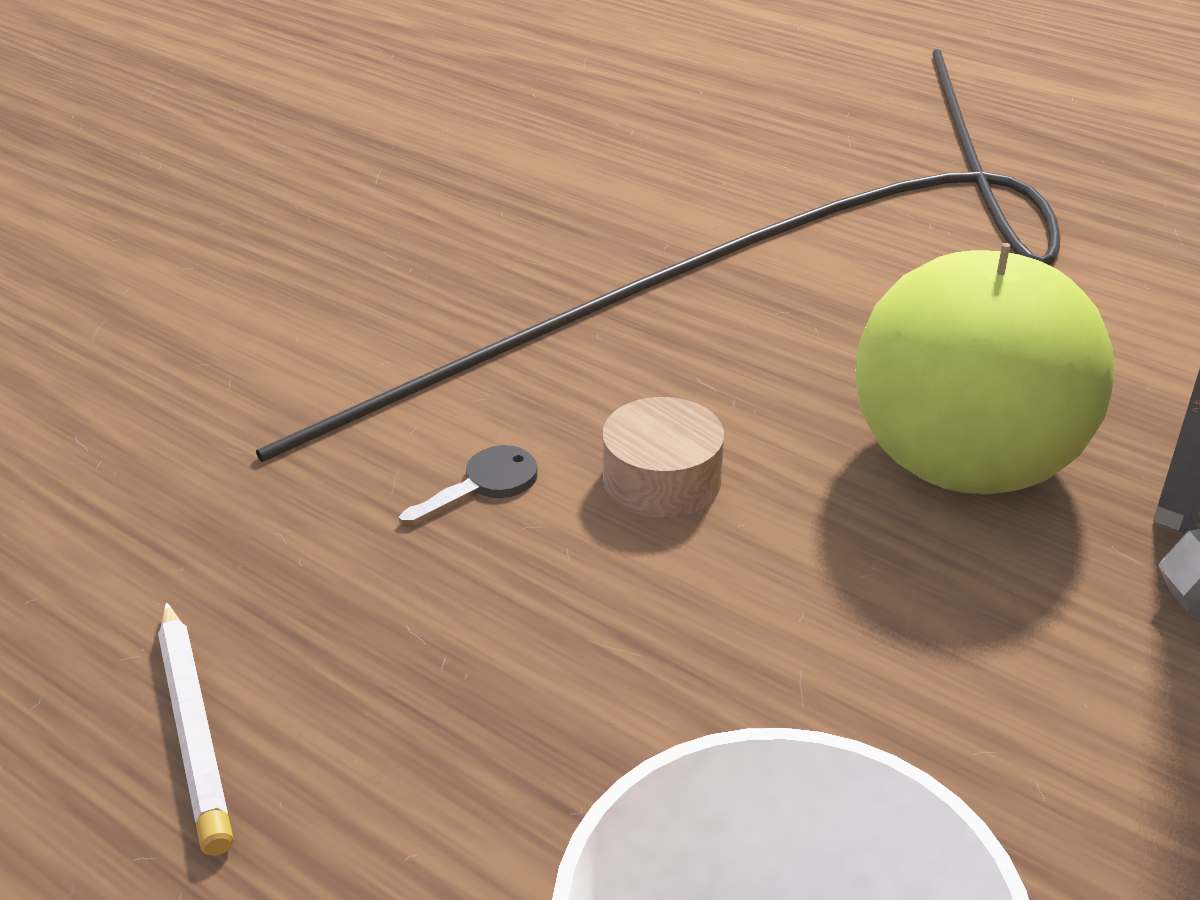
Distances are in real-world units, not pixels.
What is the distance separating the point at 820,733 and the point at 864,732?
11.0 cm

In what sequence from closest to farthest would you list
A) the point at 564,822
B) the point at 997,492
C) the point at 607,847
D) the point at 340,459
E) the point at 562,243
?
1. the point at 607,847
2. the point at 564,822
3. the point at 997,492
4. the point at 340,459
5. the point at 562,243

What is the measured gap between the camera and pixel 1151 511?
0.47m

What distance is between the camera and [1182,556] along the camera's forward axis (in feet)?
1.41

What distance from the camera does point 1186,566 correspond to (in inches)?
16.82

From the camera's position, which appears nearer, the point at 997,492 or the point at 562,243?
the point at 997,492

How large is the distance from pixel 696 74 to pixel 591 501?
0.35 m

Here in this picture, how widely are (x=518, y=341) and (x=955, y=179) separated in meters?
0.23

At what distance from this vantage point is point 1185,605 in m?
0.43

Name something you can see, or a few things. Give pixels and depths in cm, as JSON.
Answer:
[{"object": "cylinder", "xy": [662, 456], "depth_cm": 46.8}]

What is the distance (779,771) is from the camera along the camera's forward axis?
30.0cm

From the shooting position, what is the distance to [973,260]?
458mm

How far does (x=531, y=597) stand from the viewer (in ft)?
1.46

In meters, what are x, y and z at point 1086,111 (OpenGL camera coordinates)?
(0.244, 0.170, -0.715)

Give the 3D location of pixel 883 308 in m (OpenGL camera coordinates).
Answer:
(0.092, 0.046, -0.464)

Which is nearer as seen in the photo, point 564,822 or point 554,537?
point 564,822

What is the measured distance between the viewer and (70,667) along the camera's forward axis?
0.42 m

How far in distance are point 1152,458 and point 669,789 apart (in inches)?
10.94
